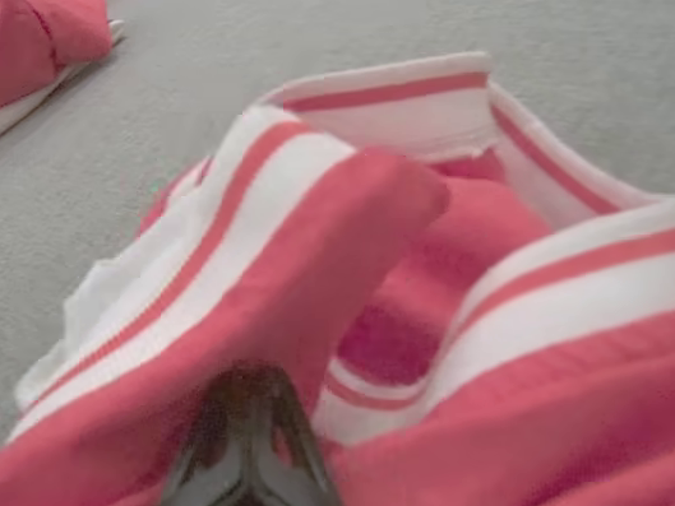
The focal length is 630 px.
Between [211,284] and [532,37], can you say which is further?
[532,37]

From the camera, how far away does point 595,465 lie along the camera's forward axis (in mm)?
81

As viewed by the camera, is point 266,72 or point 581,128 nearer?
point 581,128

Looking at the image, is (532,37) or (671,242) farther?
(532,37)

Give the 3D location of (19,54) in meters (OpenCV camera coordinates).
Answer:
(-0.176, -0.111, 0.342)

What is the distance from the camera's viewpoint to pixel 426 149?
0.15 metres

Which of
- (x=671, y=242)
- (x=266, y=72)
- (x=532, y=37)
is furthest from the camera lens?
(x=266, y=72)

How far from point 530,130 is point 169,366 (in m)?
0.11

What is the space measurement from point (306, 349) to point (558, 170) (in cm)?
8.3

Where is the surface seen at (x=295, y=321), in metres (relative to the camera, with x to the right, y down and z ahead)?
(-0.006, 0.010, 0.091)

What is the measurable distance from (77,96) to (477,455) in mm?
347

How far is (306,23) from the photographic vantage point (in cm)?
32.1

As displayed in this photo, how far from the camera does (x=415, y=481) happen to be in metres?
0.08

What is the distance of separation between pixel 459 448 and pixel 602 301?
0.092 feet

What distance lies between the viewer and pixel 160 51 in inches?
14.43

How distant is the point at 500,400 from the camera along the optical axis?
83 millimetres

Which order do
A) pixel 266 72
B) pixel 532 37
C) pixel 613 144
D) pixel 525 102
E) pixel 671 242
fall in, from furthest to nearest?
pixel 266 72
pixel 532 37
pixel 525 102
pixel 613 144
pixel 671 242

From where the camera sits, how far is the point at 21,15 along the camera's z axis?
13.30 inches

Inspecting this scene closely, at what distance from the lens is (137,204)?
0.24 metres

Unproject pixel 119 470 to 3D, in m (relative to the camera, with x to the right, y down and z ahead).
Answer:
(-0.030, 0.030, 0.080)

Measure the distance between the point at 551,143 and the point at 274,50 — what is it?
0.19 metres

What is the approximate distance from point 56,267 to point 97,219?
26 millimetres

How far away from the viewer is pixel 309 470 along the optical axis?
0.08 metres
